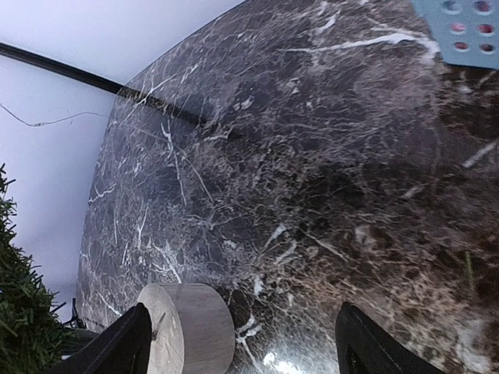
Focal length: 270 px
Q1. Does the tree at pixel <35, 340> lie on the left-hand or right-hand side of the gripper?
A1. Left.

